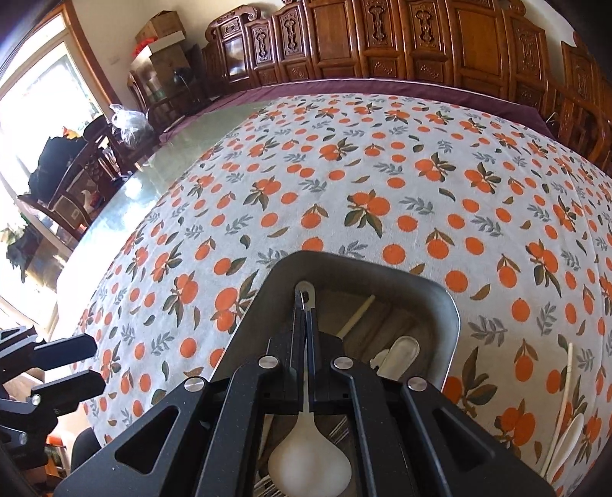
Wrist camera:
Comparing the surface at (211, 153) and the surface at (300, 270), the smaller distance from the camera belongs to the surface at (300, 270).
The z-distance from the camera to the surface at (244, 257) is 24.2 centimetres.
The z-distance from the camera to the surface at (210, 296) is 22.6 centimetres.
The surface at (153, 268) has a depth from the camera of 27.7 centimetres.
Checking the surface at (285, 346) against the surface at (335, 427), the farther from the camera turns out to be the surface at (335, 427).
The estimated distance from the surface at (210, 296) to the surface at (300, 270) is 11.3 centimetres.
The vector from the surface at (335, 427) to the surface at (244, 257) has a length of 18.3 centimetres.
